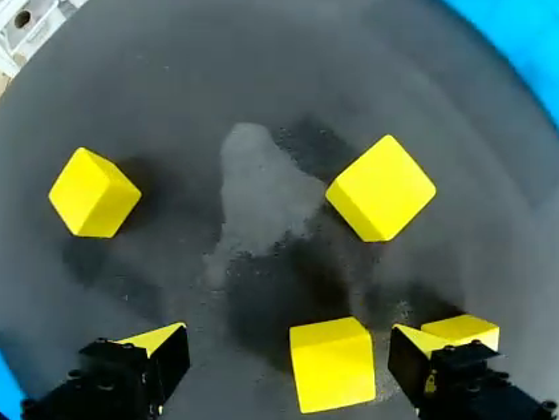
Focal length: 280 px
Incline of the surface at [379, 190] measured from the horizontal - 2°
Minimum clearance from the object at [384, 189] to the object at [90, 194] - 8.4 cm
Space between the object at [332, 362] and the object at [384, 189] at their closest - 3.2 cm
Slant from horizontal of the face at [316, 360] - 6°
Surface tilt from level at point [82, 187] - 5°
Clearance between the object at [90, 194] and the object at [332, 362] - 8.9 cm
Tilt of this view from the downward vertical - 8°
